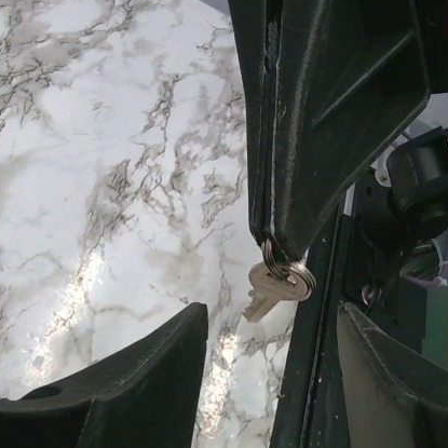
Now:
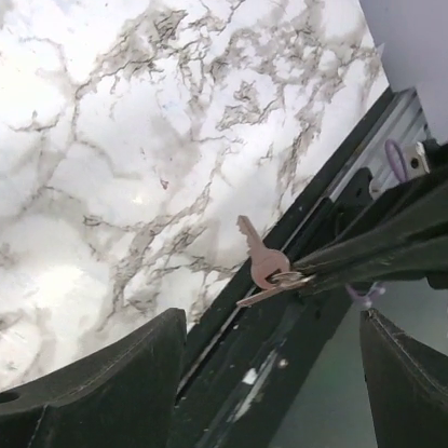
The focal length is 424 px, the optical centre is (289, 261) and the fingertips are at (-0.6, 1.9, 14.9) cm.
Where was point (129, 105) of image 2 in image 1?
[121, 259]
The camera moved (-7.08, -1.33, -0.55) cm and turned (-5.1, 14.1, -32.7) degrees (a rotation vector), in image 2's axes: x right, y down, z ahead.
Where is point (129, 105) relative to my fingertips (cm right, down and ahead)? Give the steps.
Same point in image 1: (121, 259)
Lens distortion: small
Corrected for the turn = (121, 259) rotated by (5.1, -14.1, 32.7) degrees = (32, 83)
Shift in x = 32 - 129 = -97 px
Pixels from centre = 32 - 289 = -257 px
Depth = (focal length * move right - pixels from centre * move ahead) / shift = (424 * (-7.08) - (-257) * (-0.55)) / (-97) = (-3001.92 - 141.35) / (-97) = -3143.27 / (-97) = 32.4 cm
Right of the camera = (x - centre x) * depth / focal length = (129 - 289) * 32.4 / 424 = -12.2 cm
Down from the camera = (y - centre y) * depth / focal length = (105 - 261) * 32.4 / 424 = -11.9 cm
Offset = (right, down, depth) - fingertips = (-12.2, -11.9, 32.4) - (-0.6, 1.9, 14.9) = (-11.6, -13.8, 17.5) cm
Between the fingers? no
